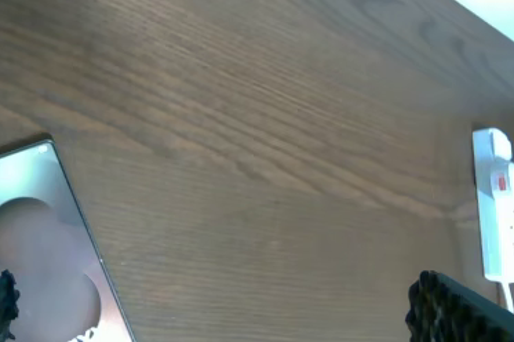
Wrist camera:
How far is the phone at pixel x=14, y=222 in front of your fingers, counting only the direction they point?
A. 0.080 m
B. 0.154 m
B
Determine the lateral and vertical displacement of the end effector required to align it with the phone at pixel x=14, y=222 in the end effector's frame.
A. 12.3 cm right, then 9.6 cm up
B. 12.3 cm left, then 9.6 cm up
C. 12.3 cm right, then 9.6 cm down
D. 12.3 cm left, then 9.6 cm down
D
